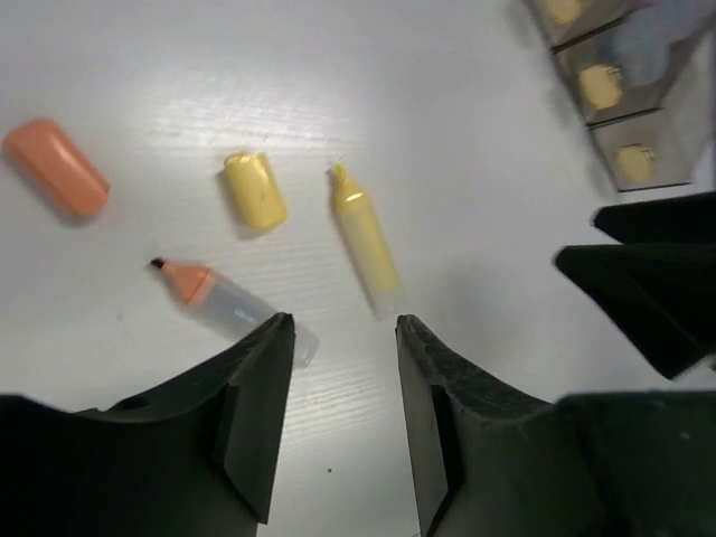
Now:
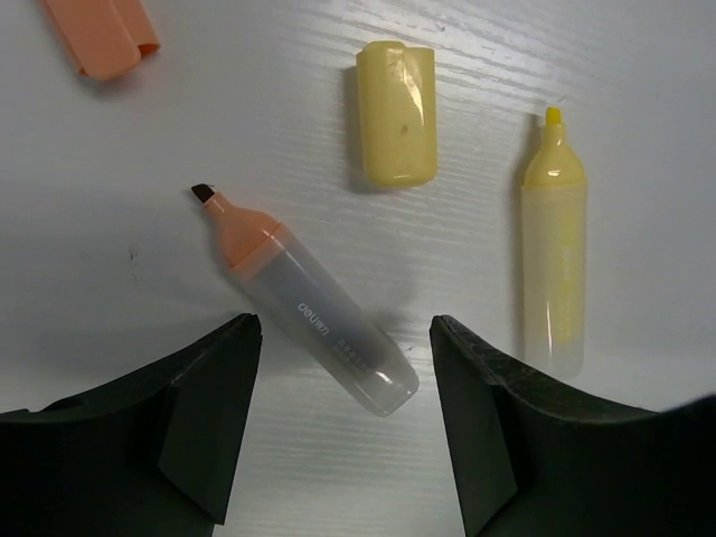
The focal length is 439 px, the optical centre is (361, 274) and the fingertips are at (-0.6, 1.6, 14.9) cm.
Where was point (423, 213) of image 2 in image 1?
[287, 240]
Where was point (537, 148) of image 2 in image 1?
[337, 187]
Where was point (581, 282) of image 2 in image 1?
[386, 252]
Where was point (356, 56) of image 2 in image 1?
[223, 165]
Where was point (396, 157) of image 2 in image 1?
[264, 212]
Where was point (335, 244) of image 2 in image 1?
[243, 272]
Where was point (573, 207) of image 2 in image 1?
[366, 212]
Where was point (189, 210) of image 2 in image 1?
[150, 277]
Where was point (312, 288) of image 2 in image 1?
[240, 300]
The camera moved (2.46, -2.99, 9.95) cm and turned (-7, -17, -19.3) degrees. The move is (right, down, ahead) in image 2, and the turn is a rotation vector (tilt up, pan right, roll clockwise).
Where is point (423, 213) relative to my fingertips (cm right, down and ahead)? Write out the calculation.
Match in image 1: (287, 240)
Lens distortion: small
With the camera's turn undone = (287, 240) rotated by (7, 17, 19.3) degrees = (441, 185)
Shift in y = 185 - 213 = -28 px
Pixels from centre = 185 - 274 = -89 px
Depth = (focal length * move down - pixels from centre * move ahead) / shift = (439 * (-2.99) - (-89) * 9.95) / (-28) = (-1312.61 - (-885.55)) / (-28) = -427.06 / (-28) = 15.3 cm
Right of the camera = (x - centre x) * depth / focal length = (423 - 361) * 15.3 / 439 = 2.2 cm
Down from the camera = (y - centre y) * depth / focal length = (213 - 274) * 15.3 / 439 = -2.1 cm
From the fingertips = (right, down, depth) - fingertips = (2.2, -2.1, 15.3) - (-0.6, 1.6, 14.9) = (2.8, -3.7, 0.4) cm
Would closing now pinch that exact spot? no
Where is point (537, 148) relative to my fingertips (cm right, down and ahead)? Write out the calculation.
Match in image 1: (337, 187)
Lens distortion: small
With the camera's turn undone = (337, 187) rotated by (7, 17, 19.3) degrees = (511, 145)
Shift in x = 511 - 537 = -26 px
Pixels from centre = 511 - 361 = 150 px
Depth = (focal length * move right - pixels from centre * move ahead) / shift = (439 * 2.46 - 150 * 9.95) / (-26) = (1079.94 - 1492.5) / (-26) = -412.56 / (-26) = 15.9 cm
Right of the camera = (x - centre x) * depth / focal length = (537 - 361) * 15.9 / 439 = 6.4 cm
Down from the camera = (y - centre y) * depth / focal length = (148 - 274) * 15.9 / 439 = -4.6 cm
From the fingertips = (right, down, depth) - fingertips = (6.4, -4.6, 15.9) - (-0.6, 1.6, 14.9) = (7.0, -6.2, 1.0) cm
Would closing now pinch that exact spot? no
